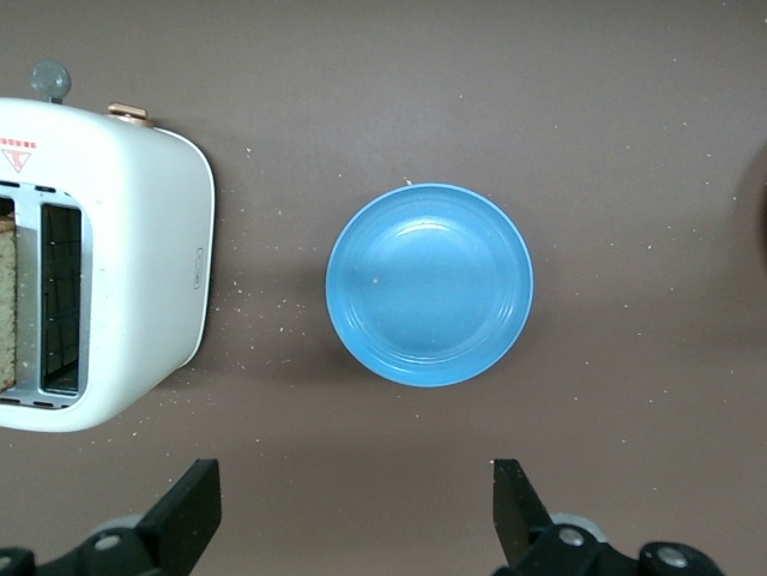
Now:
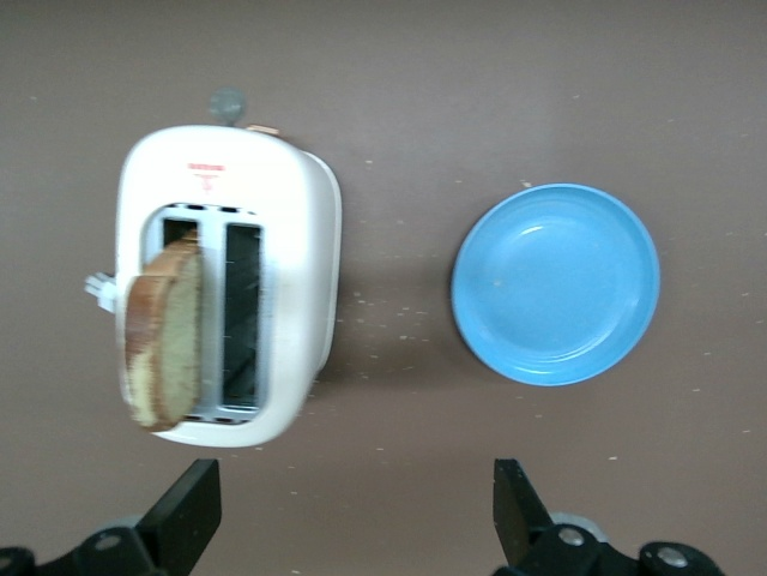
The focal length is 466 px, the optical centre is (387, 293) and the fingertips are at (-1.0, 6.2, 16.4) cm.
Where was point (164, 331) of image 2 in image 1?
out of view
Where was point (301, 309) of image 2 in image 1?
[121, 295]
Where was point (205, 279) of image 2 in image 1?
[20, 258]
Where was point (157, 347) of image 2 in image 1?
out of view
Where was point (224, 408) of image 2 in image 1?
[44, 392]
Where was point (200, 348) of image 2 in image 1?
[16, 329]
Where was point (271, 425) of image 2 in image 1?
[91, 411]
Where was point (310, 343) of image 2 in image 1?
[136, 330]
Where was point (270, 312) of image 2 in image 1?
[89, 297]
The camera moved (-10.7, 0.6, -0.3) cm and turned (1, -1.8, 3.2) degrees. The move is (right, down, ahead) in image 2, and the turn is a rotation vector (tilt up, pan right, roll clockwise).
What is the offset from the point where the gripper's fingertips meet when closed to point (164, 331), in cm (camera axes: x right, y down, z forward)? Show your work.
In image 1: out of view, so can't triangulate
Depth by eye ≈ 25.4 cm
Right of the camera = (x - centre x) · depth / focal length = (164 - 387) · 25.4 / 466 = -12.2 cm
Down from the camera = (y - centre y) · depth / focal length = (331 - 293) · 25.4 / 466 = 2.1 cm
Offset = (right, down, depth) - fingertips = (-12.2, 2.1, 25.4) - (-1.0, 6.2, 16.4) = (-11.2, -4.1, 9.0) cm
Is that point where the fingertips would close? no
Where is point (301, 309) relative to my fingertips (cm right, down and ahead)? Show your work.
In image 1: (121, 295)
Lens distortion: small
With the camera's turn undone = (121, 295) rotated by (-1, 1.8, -3.2) degrees = (141, 317)
Disparity in x = 141 - 301 = -160 px
Pixels from centre = 141 - 387 = -246 px
Depth = (focal length · move right - pixels from centre · move ahead) / disparity = (466 · (-10.7) - (-246) · (-0.3)) / (-160) = (-4986.2 - 73.8) / (-160) = -5060 / (-160) = 31.6 cm
Right of the camera = (x - centre x) · depth / focal length = (301 - 387) · 31.6 / 466 = -5.8 cm
Down from the camera = (y - centre y) · depth / focal length = (309 - 293) · 31.6 / 466 = 1.1 cm
Offset = (right, down, depth) - fingertips = (-5.8, 1.1, 31.6) - (-1.0, 6.2, 16.4) = (-4.8, -5.1, 15.2) cm
Is that point where the fingertips would close? no
